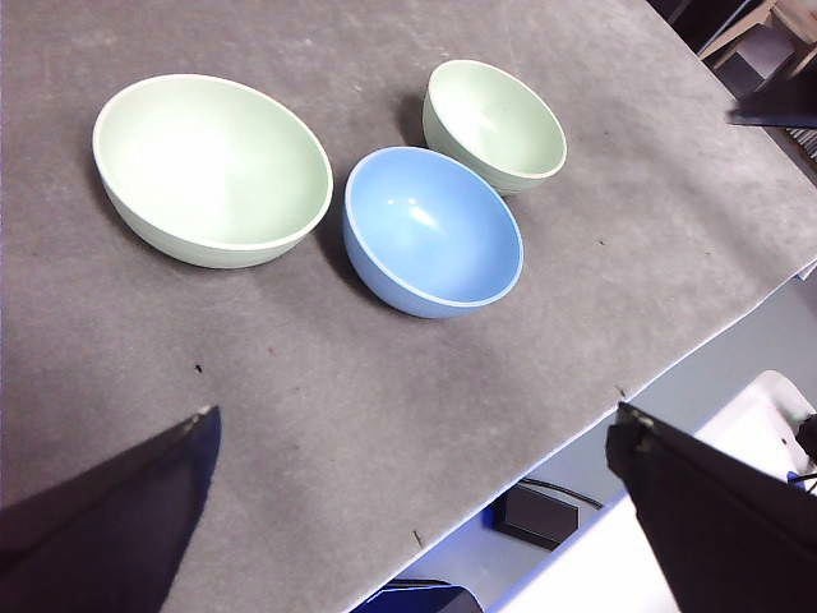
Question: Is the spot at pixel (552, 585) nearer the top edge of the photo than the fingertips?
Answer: no

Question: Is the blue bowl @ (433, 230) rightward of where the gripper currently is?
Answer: yes

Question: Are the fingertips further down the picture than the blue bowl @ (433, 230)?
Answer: yes

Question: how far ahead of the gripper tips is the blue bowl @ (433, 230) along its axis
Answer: around 34.1 centimeters

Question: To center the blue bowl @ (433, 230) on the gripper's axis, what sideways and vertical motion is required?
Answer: 1.2 centimeters right; 3.3 centimeters down

